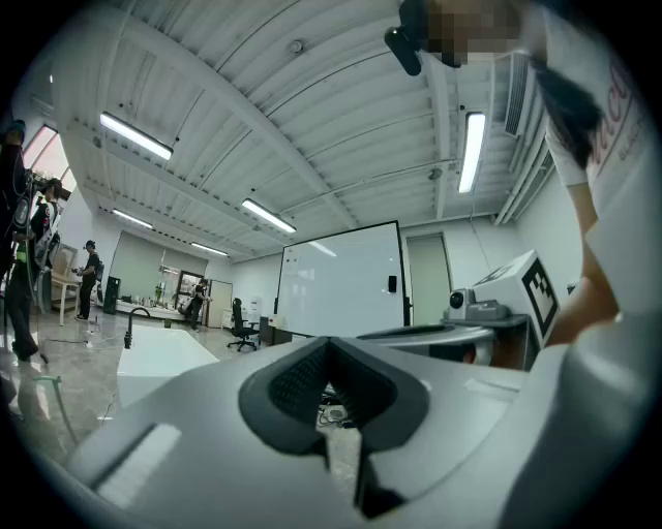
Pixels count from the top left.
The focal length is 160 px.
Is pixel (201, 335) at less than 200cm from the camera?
No.
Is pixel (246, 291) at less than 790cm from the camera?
Yes.
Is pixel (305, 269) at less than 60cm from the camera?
No.
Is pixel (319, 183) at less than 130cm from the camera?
No.
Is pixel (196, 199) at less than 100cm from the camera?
No.
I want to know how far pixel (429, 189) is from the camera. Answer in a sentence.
Along the camera's viewing axis, pixel (429, 189) is 195.7cm out.
